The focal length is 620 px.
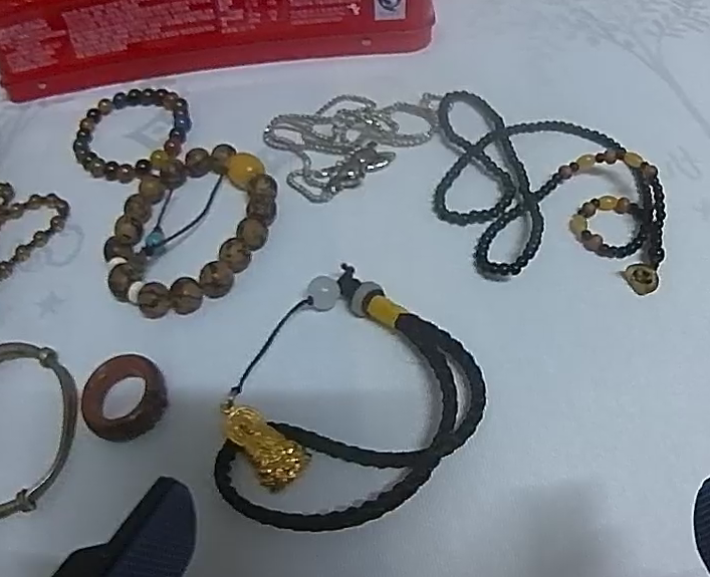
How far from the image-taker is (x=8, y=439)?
179 millimetres

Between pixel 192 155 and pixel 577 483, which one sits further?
pixel 192 155

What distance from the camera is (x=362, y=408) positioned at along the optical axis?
0.177 metres

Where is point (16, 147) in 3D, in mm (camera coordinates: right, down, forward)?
(-177, -72, 278)

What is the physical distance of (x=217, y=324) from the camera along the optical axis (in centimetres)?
20.0

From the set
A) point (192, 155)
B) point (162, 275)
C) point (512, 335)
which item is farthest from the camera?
point (192, 155)

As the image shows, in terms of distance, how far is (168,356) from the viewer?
0.636 feet

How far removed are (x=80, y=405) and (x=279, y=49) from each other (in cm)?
19.8

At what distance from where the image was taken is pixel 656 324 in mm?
187

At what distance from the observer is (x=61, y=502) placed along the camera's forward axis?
0.166 meters

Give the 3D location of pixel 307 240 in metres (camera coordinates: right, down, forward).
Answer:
(-0.017, -0.017, 0.220)

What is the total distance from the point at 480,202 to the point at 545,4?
18.5 centimetres

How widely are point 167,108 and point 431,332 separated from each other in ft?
0.596

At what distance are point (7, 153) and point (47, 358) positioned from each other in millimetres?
142

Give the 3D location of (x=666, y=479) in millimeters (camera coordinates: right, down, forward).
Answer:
(88, 56, 155)

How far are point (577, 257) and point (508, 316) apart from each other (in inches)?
1.48

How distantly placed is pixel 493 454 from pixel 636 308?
0.073 metres

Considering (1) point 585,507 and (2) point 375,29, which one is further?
(2) point 375,29

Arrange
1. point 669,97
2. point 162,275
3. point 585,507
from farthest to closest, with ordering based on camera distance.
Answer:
point 669,97, point 162,275, point 585,507

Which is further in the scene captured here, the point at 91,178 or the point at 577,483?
the point at 91,178

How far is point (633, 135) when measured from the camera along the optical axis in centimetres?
24.8

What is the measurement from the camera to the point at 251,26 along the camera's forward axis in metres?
0.284

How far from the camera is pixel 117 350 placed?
0.647 feet
